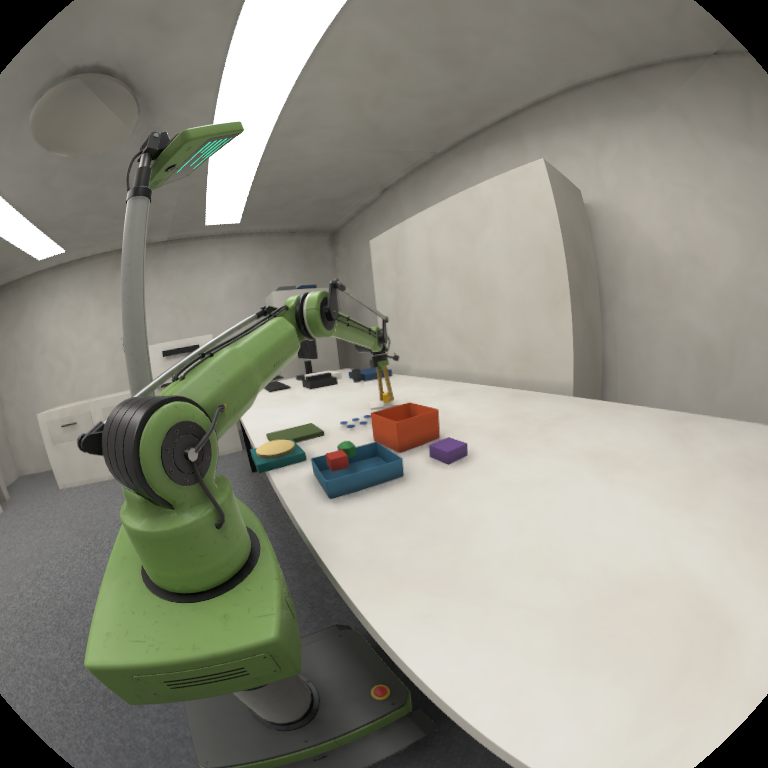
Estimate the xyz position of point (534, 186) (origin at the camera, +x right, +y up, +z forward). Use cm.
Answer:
(70.5, 92.5, 105.4)

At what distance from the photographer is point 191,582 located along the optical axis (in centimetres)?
25.3

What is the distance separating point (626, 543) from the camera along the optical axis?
0.973 feet

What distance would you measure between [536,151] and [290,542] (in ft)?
9.66

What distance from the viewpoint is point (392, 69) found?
1051mm

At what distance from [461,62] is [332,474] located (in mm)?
2202

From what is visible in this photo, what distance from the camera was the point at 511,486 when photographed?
0.54 m

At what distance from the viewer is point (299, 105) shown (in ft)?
4.26

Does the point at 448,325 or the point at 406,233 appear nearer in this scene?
the point at 448,325

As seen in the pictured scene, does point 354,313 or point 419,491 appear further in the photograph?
point 354,313

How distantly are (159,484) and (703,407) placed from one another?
2082 millimetres

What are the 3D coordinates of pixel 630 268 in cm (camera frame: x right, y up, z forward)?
(139.8, 65.5, 118.8)

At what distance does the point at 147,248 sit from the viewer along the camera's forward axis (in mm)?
2725

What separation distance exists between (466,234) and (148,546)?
1.77 metres

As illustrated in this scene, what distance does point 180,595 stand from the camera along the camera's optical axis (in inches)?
9.73

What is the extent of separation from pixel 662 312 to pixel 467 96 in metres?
1.85

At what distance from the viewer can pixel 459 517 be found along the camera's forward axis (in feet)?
1.55

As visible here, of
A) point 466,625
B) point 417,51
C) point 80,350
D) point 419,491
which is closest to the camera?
point 466,625

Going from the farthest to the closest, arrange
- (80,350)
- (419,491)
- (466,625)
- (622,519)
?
(80,350), (419,491), (622,519), (466,625)

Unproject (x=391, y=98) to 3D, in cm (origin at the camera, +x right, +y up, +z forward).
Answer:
(5.0, 191.5, 134.1)

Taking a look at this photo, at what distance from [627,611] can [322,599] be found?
1.21 meters

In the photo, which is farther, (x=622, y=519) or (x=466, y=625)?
(x=622, y=519)

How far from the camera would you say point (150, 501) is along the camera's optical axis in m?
0.25
